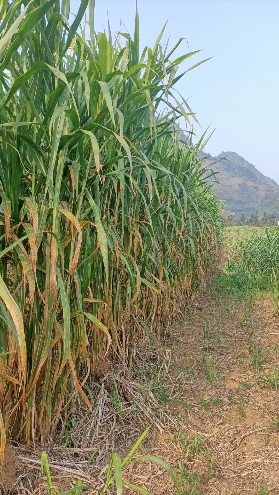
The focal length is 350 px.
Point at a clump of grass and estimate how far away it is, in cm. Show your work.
Location: (241, 403)
Edge pixels: (239, 386), (243, 418)
Apparent span = sqrt((243 - 239)^2 + (418 - 386)^2) = 32 px
Actual span ≈ 21.5 cm
Distance from the camera = focal length * actual span / apparent span = 350 * 21.5 / 32 = 235.2 cm
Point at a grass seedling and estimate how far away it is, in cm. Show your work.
Location: (211, 371)
Edge pixels: (210, 356), (210, 383)
Apparent span = 383 - 356 = 27 px
Actual span ≈ 21.5 cm
Distance from the camera = focal length * actual span / apparent span = 350 * 21.5 / 27 = 278.7 cm
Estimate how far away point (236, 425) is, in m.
2.212
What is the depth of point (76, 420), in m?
1.945
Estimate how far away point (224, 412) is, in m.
2.322
